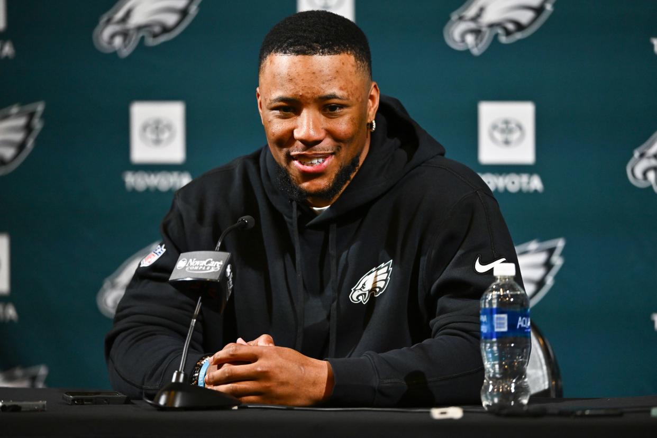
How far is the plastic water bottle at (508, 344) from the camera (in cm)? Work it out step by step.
Edge pixels: (504, 262), (506, 407)
Real span parallel to the image plane ~ 22.3 cm
Span in pixels = sqrt((506 - 504)**2 + (407 - 262)**2) = 145 px
Focal length ~ 5950 px
Depth = focal length * real span / span in pixels = 5950 * 22.3 / 145 = 915.1 cm
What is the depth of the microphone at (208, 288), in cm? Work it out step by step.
Edge pixels: (240, 217), (223, 409)
Real span parallel to the image plane ~ 29.3 cm
Span in pixels = sqrt((240 - 223)**2 + (409 - 217)**2) = 193 px
Depth = focal length * real span / span in pixels = 5950 * 29.3 / 193 = 903.3 cm
